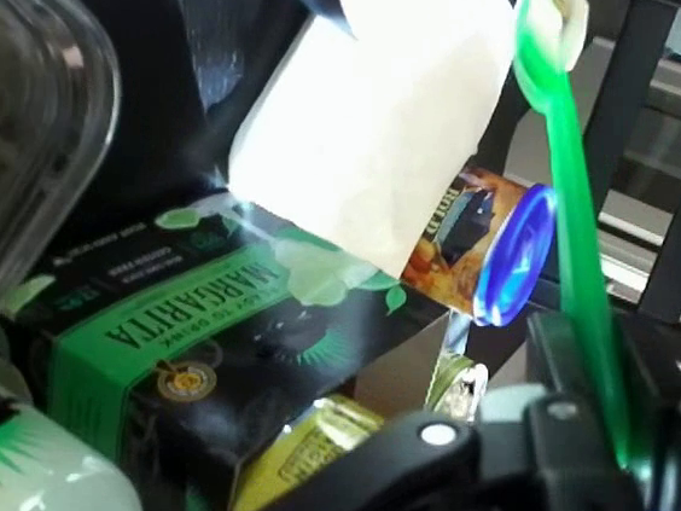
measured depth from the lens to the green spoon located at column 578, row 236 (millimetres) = 168
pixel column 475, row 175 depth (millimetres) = 500
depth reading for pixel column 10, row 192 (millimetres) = 200
